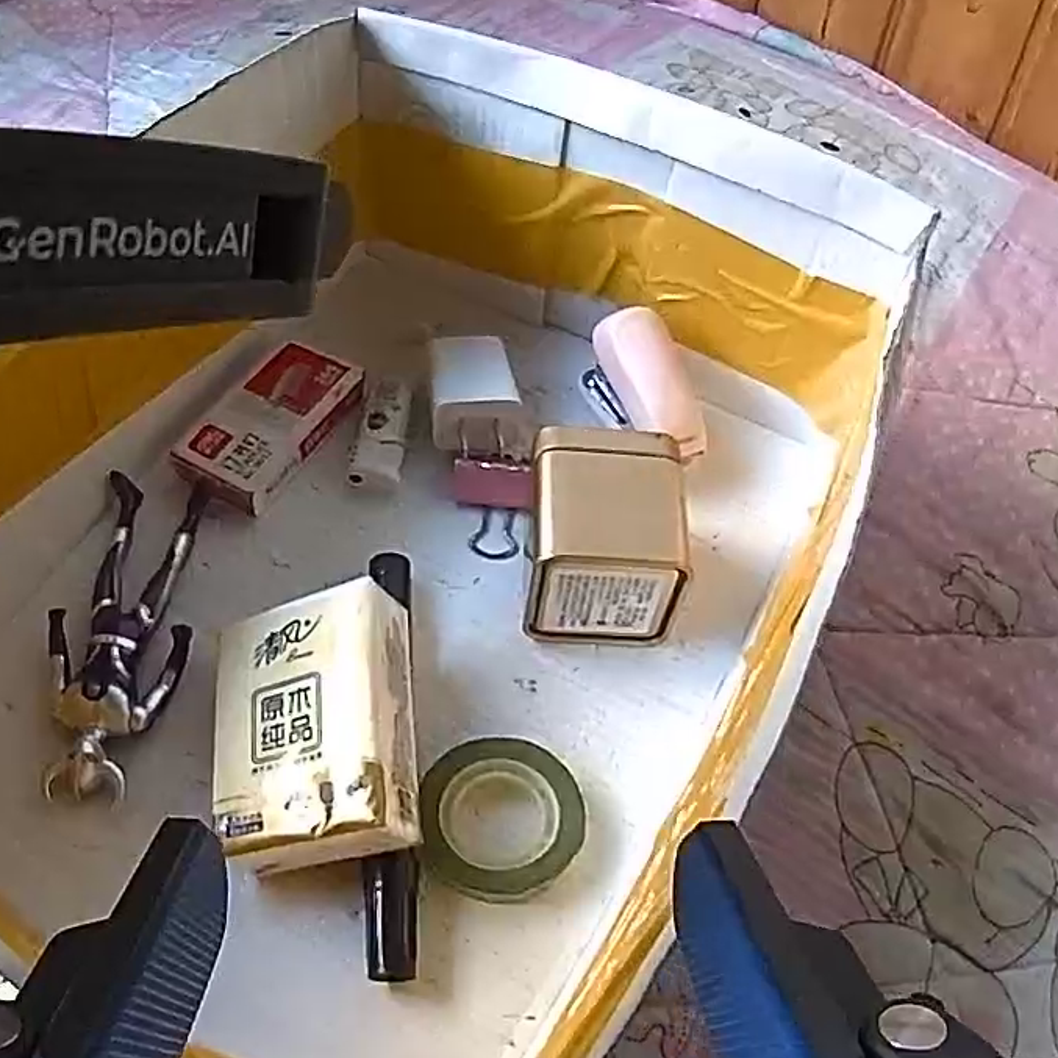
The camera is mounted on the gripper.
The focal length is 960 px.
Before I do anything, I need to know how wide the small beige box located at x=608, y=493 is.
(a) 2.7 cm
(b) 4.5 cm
b
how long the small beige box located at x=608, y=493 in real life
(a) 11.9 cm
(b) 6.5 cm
b
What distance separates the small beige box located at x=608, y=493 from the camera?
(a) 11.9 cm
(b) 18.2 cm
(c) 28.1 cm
c
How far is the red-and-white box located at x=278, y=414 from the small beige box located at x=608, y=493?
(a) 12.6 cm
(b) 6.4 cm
a
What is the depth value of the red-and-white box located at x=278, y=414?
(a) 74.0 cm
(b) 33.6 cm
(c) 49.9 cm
b
